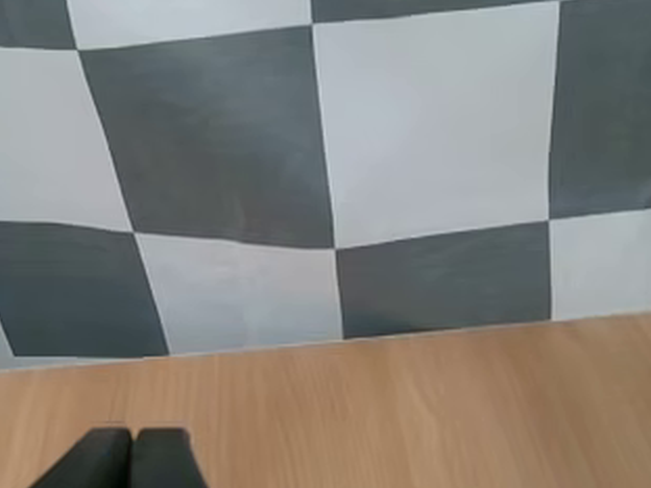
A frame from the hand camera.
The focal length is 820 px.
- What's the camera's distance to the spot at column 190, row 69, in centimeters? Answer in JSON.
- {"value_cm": 54.3}
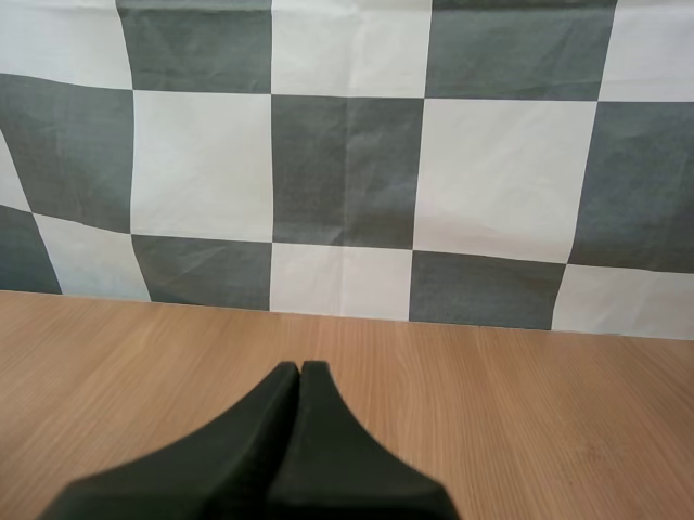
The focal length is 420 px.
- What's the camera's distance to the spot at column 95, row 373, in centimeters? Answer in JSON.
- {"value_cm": 37.3}
